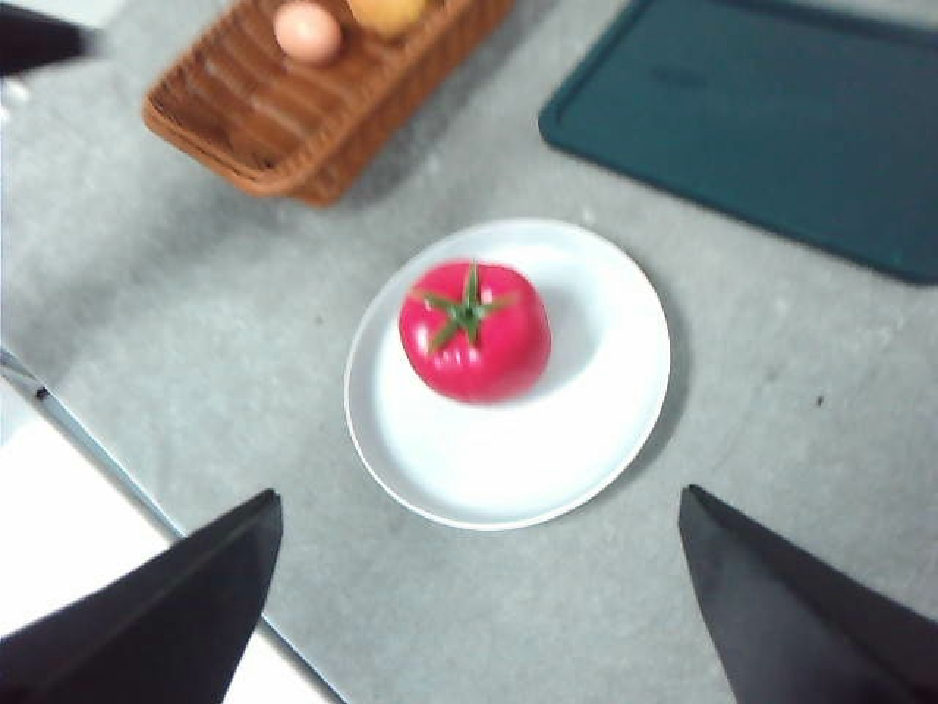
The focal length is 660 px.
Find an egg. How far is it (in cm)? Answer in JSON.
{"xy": [308, 33], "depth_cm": 50.5}
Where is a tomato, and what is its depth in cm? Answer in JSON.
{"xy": [474, 329], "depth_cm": 32.8}
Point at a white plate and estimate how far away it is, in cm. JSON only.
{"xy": [516, 462], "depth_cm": 35.2}
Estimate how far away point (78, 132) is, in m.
0.618
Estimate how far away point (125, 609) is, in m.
0.081
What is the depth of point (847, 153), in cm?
36.7
